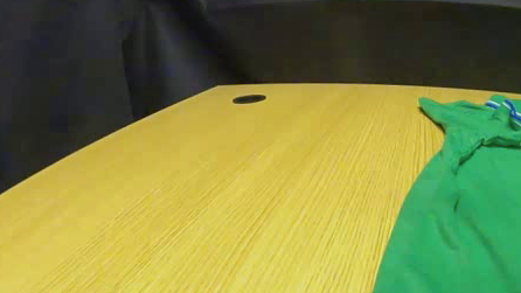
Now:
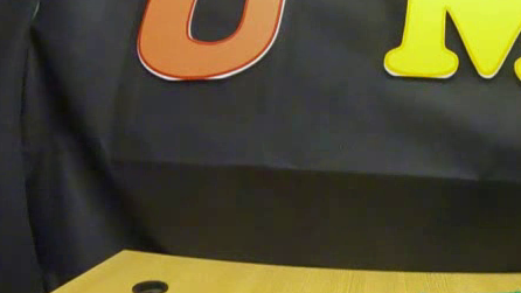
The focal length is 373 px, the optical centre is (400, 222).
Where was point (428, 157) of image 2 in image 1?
out of view
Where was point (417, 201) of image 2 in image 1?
[486, 27]
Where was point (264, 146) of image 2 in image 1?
out of view
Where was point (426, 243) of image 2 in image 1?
[495, 63]
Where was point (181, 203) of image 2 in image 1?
[278, 37]
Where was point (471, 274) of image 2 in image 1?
out of view
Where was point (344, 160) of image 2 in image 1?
out of view
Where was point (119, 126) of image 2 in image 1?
out of view
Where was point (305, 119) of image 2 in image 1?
out of view
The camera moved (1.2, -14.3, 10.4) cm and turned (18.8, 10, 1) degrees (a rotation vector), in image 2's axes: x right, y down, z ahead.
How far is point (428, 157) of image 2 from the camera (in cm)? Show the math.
In image 1: out of view, so can't triangulate
Depth by eye: about 54.0 cm
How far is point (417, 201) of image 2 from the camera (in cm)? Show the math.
In image 1: (486, 27)
Lens distortion: too large to triangulate
Depth by eye: about 54.9 cm
